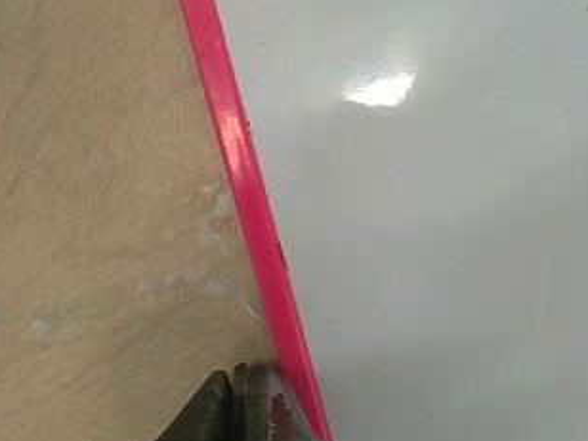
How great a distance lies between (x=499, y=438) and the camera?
145mm

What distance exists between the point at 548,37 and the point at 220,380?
7.9cm

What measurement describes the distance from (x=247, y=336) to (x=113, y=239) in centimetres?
3.1

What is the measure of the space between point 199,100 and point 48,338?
0.186ft

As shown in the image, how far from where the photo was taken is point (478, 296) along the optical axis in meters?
0.14

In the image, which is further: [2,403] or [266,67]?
[2,403]

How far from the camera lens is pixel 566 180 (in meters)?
0.13

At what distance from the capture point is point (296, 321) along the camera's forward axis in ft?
0.48

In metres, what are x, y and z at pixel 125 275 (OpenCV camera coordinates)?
(-0.032, 0.010, 0.153)

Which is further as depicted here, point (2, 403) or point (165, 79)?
point (2, 403)

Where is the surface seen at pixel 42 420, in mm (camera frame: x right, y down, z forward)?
(-51, 40, 164)

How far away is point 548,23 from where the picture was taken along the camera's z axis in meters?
0.13

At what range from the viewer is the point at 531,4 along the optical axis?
0.13 meters

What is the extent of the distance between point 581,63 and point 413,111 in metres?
0.03

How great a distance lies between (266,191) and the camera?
14.4cm

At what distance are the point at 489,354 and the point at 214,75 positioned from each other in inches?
2.66

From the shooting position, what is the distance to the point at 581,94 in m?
0.13

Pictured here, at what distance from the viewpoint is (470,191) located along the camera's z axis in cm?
13.6

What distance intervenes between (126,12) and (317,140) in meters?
0.04

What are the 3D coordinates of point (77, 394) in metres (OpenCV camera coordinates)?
(-0.043, 0.034, 0.161)

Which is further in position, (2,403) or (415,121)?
(2,403)
